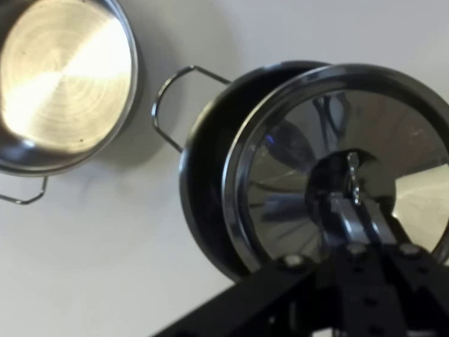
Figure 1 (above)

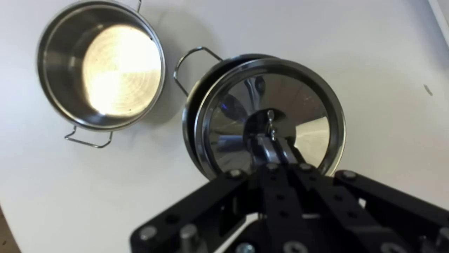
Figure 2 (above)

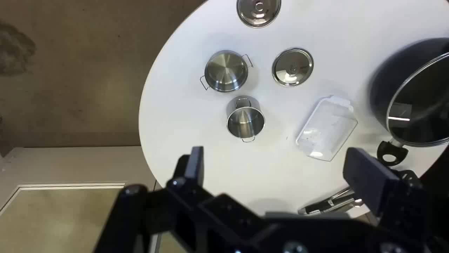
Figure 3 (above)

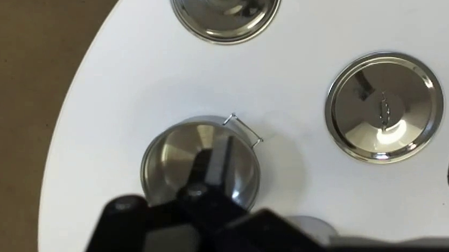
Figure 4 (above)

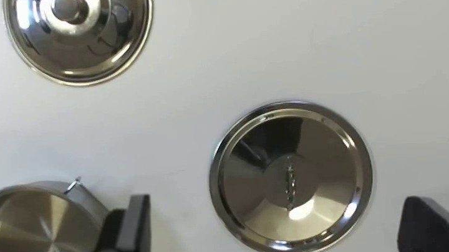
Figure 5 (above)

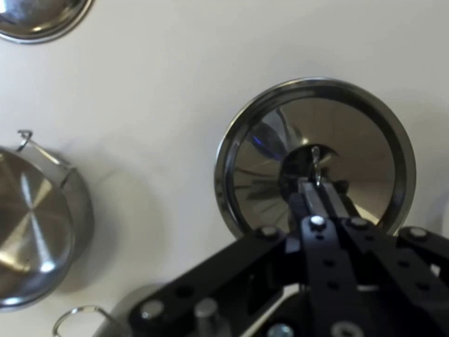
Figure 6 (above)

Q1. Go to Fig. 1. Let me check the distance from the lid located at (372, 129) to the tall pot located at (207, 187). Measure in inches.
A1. 2.8 inches

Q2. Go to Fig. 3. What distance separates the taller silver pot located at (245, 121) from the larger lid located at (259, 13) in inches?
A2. 10.2 inches

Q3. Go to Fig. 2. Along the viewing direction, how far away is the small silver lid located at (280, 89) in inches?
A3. 6.8 inches

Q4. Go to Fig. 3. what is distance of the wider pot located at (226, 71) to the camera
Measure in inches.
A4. 24.5 inches

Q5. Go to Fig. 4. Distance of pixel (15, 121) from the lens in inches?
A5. 51.1 inches

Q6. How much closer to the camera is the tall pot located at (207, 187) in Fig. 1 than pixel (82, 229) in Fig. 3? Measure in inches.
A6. 43.7 inches

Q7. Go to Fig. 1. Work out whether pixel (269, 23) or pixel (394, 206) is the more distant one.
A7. Pixel (269, 23)

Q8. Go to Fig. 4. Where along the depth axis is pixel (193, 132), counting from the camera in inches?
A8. 14.1 inches

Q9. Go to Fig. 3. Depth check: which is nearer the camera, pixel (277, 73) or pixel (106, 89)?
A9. Pixel (277, 73)

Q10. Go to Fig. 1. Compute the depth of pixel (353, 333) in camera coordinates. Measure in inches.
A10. 3.3 inches

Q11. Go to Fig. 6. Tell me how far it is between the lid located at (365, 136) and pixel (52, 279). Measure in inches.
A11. 7.9 inches

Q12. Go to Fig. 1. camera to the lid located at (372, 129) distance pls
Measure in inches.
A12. 6.6 inches

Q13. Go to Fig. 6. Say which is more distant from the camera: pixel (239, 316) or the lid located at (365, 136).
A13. The lid located at (365, 136)

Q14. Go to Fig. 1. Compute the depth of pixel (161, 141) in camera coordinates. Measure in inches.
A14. 9.7 inches

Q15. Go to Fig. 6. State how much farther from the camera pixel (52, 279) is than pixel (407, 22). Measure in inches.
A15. 1.2 inches

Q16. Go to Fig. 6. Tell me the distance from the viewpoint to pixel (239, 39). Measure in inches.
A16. 8.1 inches

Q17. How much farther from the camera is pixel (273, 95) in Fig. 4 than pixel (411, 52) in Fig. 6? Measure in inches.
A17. 6.0 inches

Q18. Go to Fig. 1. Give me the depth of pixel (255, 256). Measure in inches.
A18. 7.1 inches

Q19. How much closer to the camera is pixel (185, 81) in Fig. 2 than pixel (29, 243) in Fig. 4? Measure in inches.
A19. 47.4 inches

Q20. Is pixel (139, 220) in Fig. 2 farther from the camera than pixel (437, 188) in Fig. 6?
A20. Yes

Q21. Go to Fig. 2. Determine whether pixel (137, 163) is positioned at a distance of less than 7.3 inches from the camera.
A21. No

